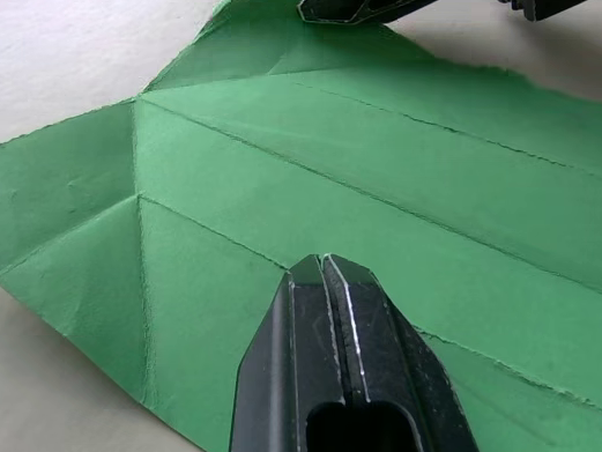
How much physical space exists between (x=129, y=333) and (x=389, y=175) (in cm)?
7.6

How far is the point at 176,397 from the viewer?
88 mm

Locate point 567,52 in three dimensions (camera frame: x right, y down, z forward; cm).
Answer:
(9.2, -6.0, 16.1)

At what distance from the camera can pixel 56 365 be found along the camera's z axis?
8.9 cm

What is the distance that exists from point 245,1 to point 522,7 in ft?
0.317

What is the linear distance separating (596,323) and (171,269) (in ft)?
0.311

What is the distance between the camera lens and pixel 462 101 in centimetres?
14.0

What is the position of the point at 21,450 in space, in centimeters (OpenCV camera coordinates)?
(-5.3, 4.2, 8.2)

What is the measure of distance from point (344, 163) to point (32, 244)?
0.261 feet

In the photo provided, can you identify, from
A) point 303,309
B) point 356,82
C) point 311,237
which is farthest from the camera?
point 356,82

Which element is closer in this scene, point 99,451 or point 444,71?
point 99,451

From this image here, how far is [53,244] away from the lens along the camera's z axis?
101mm

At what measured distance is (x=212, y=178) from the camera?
12.1 centimetres

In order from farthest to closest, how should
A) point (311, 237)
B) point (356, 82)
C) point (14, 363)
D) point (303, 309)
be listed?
point (356, 82) > point (311, 237) > point (14, 363) > point (303, 309)

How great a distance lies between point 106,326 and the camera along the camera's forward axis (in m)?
0.094

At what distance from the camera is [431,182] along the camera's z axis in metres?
0.123

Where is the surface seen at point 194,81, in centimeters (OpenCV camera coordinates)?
(-3.3, -4.5, 14.3)

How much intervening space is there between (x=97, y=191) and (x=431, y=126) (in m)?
0.093

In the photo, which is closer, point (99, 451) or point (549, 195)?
point (99, 451)

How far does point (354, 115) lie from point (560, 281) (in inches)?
2.77

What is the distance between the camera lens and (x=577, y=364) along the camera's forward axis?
0.306 ft

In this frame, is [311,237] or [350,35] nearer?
[311,237]

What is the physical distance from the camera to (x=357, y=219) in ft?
0.379
